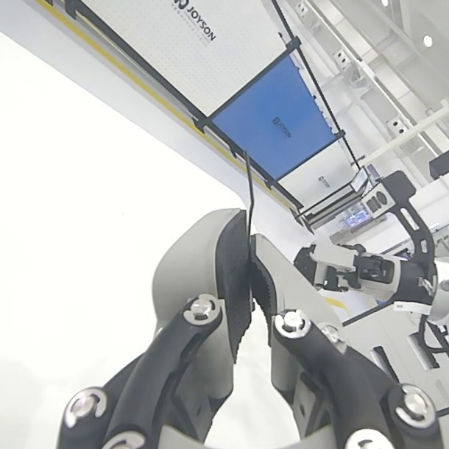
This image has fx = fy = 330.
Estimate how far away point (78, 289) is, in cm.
29.7
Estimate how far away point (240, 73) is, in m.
2.361
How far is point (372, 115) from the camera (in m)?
5.221
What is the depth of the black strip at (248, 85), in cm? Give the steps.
Real span ≈ 84.1 cm
Opposite edges: (211, 119), (299, 40)
Apparent span = √((299 − 211)² + (119 − 40)²) = 118 px
Depth = focal length × real span ÷ apparent span = 330 × 84.1 ÷ 118 = 235.2 cm
